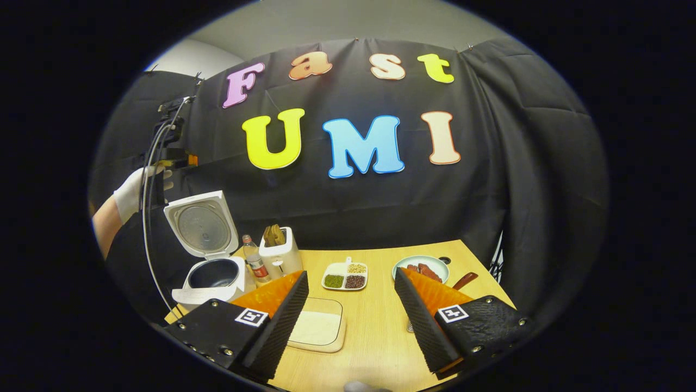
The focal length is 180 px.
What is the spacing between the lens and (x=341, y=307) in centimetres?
33.0

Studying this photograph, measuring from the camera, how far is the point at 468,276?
27.0 centimetres

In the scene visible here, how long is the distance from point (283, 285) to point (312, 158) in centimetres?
69.4

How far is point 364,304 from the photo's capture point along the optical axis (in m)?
0.421

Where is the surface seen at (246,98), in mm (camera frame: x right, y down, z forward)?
(-523, -579, 631)

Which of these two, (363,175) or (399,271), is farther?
(363,175)

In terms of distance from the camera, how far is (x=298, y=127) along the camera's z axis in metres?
0.691

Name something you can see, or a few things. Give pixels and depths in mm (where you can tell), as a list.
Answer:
- white rice cooker [209,274]
- brown handle [465,280]: 271 mm
- white toaster [280,255]: 497 mm
- wooden table [376,338]
- small bottle [255,264]: 503 mm

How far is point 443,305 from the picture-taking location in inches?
2.87

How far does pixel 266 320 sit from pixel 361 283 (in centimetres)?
50.9

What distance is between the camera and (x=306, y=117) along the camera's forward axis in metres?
0.685

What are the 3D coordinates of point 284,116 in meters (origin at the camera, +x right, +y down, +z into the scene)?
(-0.291, -0.423, 0.673)

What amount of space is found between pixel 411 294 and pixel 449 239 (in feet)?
2.838

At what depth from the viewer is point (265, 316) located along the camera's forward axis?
0.063m

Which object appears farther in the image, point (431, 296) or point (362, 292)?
point (362, 292)

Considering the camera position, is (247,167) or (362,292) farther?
(247,167)

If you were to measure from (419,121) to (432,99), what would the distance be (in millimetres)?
169

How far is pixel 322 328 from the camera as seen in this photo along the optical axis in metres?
0.322
